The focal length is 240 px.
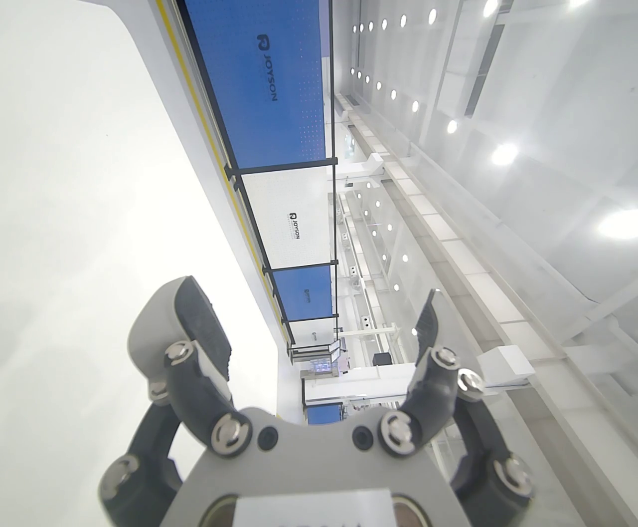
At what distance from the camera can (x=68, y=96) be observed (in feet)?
0.666

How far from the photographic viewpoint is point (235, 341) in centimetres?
54.2

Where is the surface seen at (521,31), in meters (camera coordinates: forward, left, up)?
(4.358, -4.163, 5.067)

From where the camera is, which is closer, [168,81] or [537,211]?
[168,81]

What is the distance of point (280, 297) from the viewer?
3.418 metres

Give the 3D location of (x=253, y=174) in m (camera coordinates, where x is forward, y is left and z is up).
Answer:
(2.231, 0.647, 1.046)

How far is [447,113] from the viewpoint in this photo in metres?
6.179

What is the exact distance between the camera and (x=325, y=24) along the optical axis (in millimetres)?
1545

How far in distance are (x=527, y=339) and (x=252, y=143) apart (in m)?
6.353

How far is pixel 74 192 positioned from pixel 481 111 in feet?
25.515

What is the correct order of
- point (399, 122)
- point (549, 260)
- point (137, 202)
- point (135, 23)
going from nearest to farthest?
point (137, 202)
point (135, 23)
point (549, 260)
point (399, 122)

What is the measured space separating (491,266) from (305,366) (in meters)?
5.196

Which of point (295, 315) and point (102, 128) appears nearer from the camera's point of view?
point (102, 128)

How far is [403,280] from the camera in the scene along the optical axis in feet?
24.771

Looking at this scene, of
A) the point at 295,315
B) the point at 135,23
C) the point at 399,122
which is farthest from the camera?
the point at 399,122

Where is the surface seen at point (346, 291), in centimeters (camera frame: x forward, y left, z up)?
(815.1, -104.4, -48.4)

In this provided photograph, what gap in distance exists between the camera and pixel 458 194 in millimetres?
6214

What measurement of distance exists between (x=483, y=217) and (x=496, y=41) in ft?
12.634

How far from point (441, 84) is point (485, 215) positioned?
158.77 inches

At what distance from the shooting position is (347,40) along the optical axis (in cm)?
980.9

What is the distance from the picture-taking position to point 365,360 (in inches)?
269.31

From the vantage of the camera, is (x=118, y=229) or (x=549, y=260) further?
(x=549, y=260)

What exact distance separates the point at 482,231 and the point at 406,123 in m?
4.882
